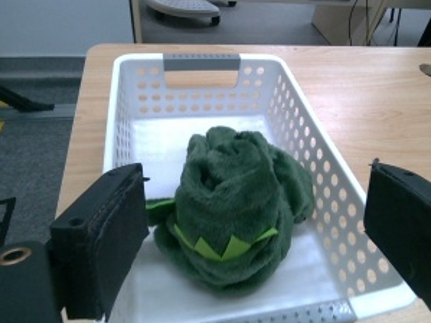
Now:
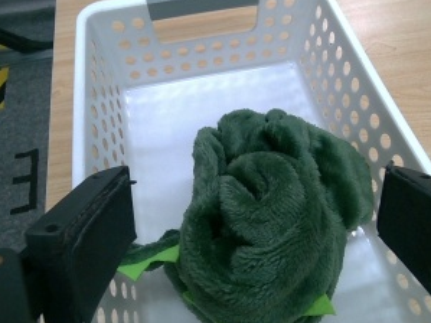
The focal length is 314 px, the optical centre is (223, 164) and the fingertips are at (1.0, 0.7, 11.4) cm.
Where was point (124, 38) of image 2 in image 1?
[142, 81]
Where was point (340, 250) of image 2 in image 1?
[287, 228]
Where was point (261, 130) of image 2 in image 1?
[235, 135]
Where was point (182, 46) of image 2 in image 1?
[182, 93]
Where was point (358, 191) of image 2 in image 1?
[301, 187]
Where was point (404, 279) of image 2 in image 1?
[335, 256]
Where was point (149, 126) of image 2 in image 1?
[150, 146]
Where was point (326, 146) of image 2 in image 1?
[280, 157]
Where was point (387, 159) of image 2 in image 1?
[328, 180]
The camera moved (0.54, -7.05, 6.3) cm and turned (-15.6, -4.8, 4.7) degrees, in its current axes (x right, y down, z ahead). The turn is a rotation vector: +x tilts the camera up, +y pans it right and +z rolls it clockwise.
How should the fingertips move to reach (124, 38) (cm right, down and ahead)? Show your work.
Match in image 1: (142, 81)
Lens distortion: small
Corrected for the turn = (142, 81) rotated by (15.6, 4.8, -4.7) degrees = (151, -10)
Disparity in y = -10 - 38 = -48 px
Pixels from centre = -10 - 164 = -174 px
Depth = (focal length * move down - pixels from centre * move ahead) / disparity = (314 * (-7.05) - (-174) * 6.3) / (-48) = (-2213.7 - (-1096.2)) / (-48) = -1117.5 / (-48) = 23.3 cm
Right of the camera = (x - centre x) * depth / focal length = (124 - 223) * 23.3 / 314 = -7.3 cm
Down from the camera = (y - centre y) * depth / focal length = (38 - 164) * 23.3 / 314 = -9.3 cm
From the fingertips = (right, down, depth) - fingertips = (-7.3, -9.3, 23.3) - (1.0, 0.7, 11.4) = (-8.3, -10.0, 11.9) cm
Is that point where the fingertips would close? no
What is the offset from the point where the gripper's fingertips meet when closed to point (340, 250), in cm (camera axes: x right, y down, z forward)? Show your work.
Match in image 1: (287, 228)
Lens distortion: small
Corrected for the turn = (287, 228) rotated by (15.6, 4.8, -4.7) degrees = (315, 136)
Disparity in y = 136 - 250 = -114 px
Pixels from centre = 136 - 164 = -28 px
Depth = (focal length * move down - pixels from centre * move ahead) / disparity = (314 * (-7.05) - (-28) * 6.3) / (-114) = (-2213.7 - (-176.4)) / (-114) = -2037.3 / (-114) = 17.9 cm
Right of the camera = (x - centre x) * depth / focal length = (340 - 223) * 17.9 / 314 = 6.7 cm
Down from the camera = (y - centre y) * depth / focal length = (250 - 164) * 17.9 / 314 = 4.9 cm
From the fingertips = (right, down, depth) - fingertips = (6.7, 4.9, 17.9) - (1.0, 0.7, 11.4) = (5.7, 4.2, 6.5) cm
Is that point where the fingertips would close? no
